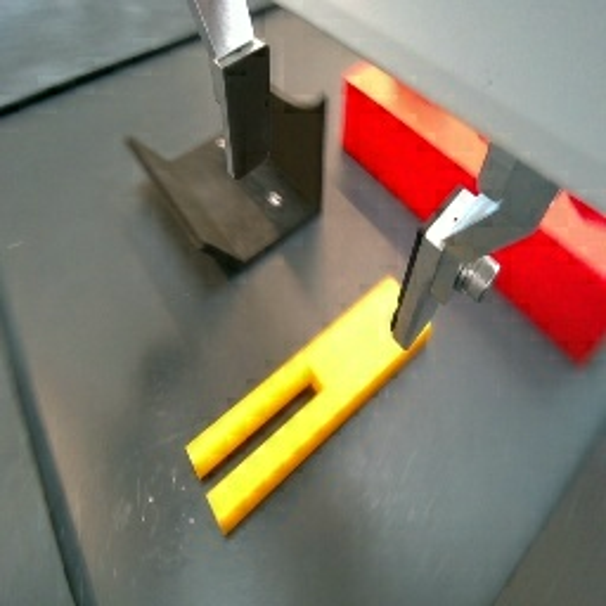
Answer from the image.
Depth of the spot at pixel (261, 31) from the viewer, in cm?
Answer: 47.1 centimetres
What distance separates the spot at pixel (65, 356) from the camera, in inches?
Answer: 9.3 inches
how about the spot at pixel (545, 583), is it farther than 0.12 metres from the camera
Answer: yes
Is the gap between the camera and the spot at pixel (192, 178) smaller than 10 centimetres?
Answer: no
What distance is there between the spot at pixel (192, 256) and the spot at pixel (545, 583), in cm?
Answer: 24.9 centimetres
